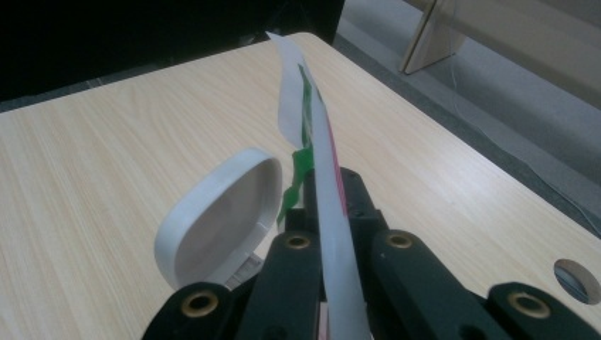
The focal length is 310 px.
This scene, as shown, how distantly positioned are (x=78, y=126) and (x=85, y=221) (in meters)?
0.133

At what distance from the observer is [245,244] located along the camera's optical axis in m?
0.182

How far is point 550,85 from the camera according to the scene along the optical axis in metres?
1.916

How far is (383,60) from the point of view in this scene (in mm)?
1808

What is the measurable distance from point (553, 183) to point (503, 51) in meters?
0.636

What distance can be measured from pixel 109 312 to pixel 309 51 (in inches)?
18.05

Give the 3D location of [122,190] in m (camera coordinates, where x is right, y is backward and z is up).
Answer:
(-0.182, -0.315, -0.021)

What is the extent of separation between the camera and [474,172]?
0.408 m

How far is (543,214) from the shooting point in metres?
0.379

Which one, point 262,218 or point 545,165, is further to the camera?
point 545,165

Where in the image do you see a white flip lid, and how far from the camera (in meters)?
(216, 213), 0.131 meters

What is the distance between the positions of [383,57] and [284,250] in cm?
194.9

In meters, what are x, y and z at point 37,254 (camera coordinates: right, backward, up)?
(-0.228, -0.266, -0.073)

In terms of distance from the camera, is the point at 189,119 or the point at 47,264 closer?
the point at 47,264

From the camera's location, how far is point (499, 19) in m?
1.308

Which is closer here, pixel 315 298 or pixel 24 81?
pixel 315 298

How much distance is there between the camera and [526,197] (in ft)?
1.289

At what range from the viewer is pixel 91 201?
30.3cm
